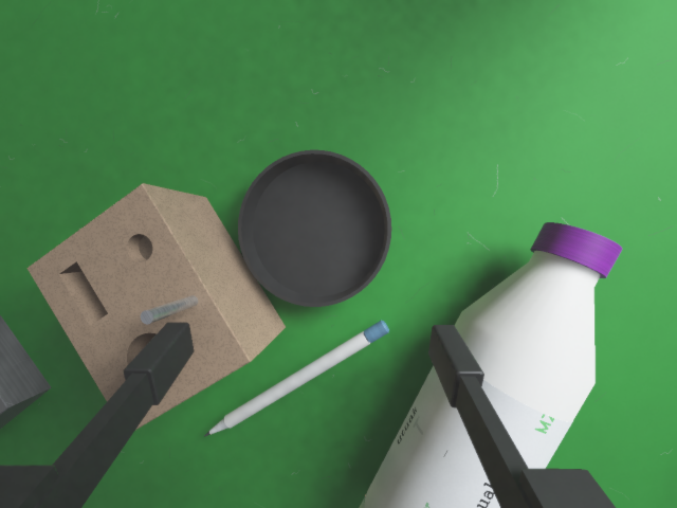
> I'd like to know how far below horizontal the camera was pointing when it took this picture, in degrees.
Approx. 82°.
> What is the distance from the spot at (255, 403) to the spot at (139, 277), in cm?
Approx. 9.8cm.
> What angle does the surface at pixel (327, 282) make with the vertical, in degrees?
Approx. 90°.
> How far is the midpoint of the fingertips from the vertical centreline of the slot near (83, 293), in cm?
Approx. 10.8cm.
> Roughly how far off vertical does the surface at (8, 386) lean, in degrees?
Approx. 0°.
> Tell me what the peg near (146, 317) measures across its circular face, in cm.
Approx. 0.5cm.
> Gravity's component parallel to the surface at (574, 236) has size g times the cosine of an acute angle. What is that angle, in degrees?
Approx. 56°.
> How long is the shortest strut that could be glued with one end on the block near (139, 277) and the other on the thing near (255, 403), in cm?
Approx. 2.5cm.
